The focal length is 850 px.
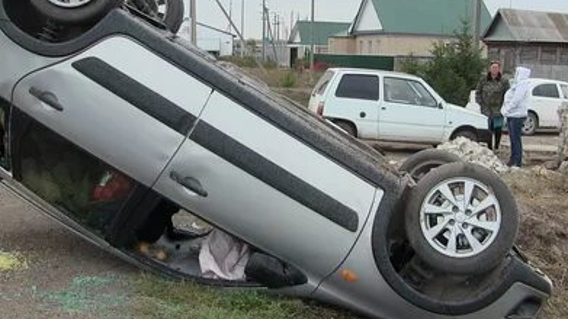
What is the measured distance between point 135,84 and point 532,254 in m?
5.34

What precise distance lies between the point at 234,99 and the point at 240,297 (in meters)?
1.13

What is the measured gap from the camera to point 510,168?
519 inches

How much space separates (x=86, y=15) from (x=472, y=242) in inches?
94.2

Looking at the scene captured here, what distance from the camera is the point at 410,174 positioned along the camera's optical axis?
5.08 meters

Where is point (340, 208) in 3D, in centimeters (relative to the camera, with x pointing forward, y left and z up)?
(452, -30, -26)

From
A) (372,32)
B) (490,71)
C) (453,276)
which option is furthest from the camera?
(372,32)

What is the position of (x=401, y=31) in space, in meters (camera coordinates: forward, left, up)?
(68.32, -9.42, 10.28)

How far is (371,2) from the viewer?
71397 millimetres

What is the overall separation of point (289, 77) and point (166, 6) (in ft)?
111

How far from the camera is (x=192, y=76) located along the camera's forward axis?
183 inches

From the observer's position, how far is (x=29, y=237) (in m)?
6.01

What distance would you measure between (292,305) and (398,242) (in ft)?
2.27

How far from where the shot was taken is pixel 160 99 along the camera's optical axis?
15.1 feet

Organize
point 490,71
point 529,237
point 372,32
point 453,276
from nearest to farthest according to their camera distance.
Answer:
point 453,276, point 529,237, point 490,71, point 372,32

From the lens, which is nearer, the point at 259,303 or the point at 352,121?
the point at 259,303

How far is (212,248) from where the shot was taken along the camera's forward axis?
16.7 feet

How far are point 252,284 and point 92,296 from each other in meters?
0.92

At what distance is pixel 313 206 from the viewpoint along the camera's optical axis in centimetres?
453

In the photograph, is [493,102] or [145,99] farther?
[493,102]

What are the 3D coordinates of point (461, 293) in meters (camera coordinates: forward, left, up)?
(4.55, -0.95, -0.72)

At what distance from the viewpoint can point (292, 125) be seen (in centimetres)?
467

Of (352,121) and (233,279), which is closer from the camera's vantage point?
(233,279)
